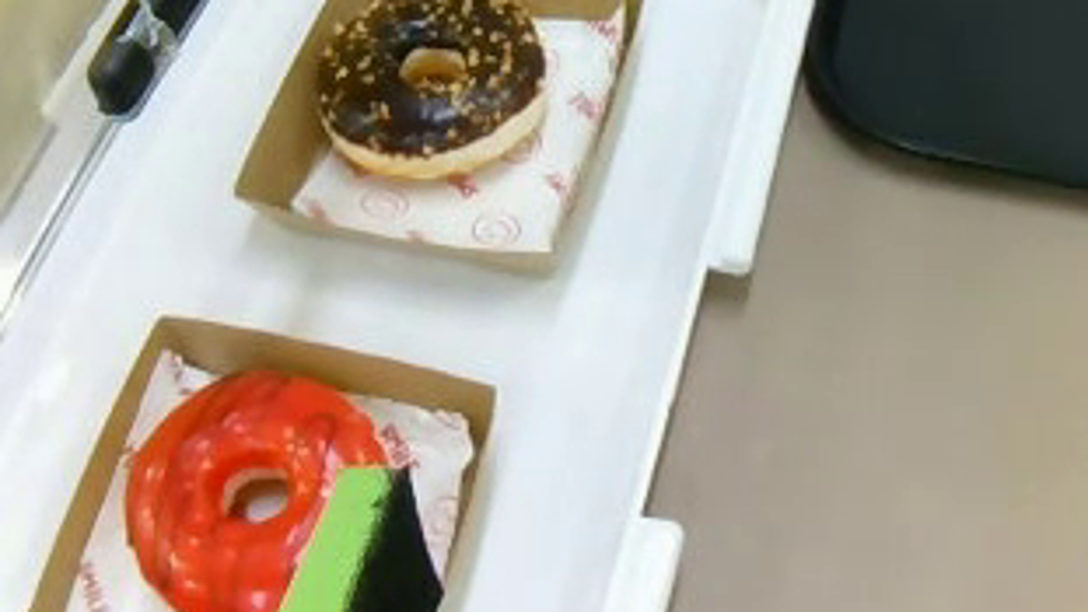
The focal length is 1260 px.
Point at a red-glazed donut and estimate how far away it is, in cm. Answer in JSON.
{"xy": [257, 428], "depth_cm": 39.5}
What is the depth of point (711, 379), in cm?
45.3
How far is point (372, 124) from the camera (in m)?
0.480
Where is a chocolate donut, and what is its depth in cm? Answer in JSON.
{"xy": [435, 78], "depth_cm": 49.2}
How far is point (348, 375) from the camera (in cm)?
42.7
